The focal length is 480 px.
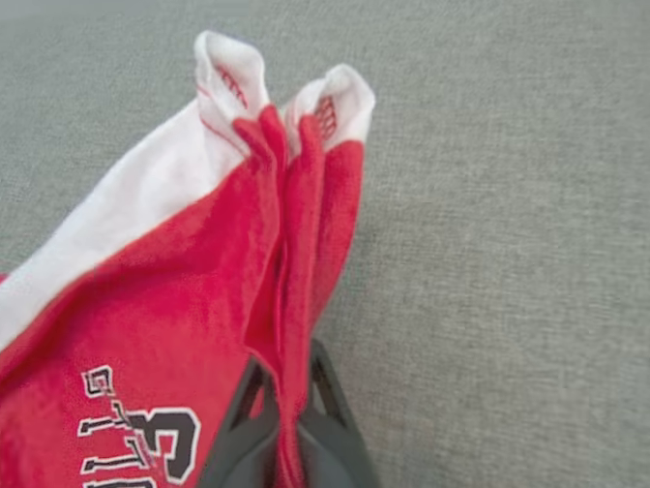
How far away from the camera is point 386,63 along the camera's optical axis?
8.61 inches

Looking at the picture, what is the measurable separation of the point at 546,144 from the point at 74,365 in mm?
182

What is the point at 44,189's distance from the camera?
0.223 meters

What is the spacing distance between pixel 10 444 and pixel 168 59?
19.9 cm

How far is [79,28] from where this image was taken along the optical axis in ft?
1.000

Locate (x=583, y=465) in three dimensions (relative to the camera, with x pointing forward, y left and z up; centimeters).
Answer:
(12.6, -6.9, -5.9)

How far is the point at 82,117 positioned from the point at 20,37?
0.437 feet

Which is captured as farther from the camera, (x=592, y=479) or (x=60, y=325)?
(x=60, y=325)

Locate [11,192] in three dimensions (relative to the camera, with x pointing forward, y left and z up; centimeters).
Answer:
(22.8, 15.6, 2.6)

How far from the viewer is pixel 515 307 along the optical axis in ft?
0.496

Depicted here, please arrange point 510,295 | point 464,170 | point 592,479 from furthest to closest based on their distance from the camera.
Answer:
point 464,170 > point 510,295 > point 592,479

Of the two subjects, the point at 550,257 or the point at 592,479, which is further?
the point at 550,257

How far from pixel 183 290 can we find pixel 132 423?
0.149 feet

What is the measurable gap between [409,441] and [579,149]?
4.55 inches

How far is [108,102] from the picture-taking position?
0.248 m

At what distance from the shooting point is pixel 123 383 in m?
0.147

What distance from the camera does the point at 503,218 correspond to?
0.168m

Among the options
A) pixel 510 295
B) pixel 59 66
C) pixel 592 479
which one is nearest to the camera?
pixel 592 479

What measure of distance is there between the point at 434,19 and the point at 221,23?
4.38 inches

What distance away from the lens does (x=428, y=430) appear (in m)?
0.137

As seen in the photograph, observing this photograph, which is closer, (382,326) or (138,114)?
(382,326)

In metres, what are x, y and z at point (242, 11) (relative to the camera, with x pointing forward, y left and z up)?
(0.269, 0.045, 0.123)

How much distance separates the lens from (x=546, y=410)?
0.135 meters
